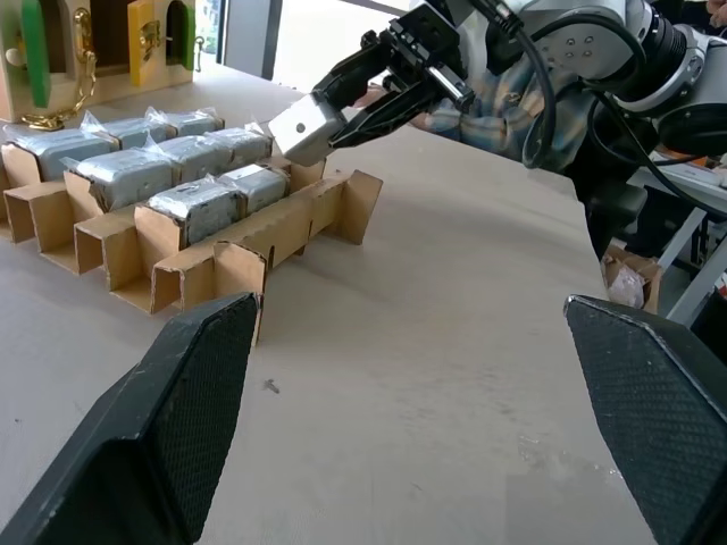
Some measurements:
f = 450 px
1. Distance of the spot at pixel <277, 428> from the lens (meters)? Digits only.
0.179
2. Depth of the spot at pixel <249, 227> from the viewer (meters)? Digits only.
0.237
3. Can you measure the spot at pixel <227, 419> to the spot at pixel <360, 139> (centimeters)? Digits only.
24.1
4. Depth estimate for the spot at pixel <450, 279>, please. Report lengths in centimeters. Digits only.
31.6
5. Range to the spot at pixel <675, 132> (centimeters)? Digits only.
33.7
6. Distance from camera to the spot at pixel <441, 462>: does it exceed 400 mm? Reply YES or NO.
NO
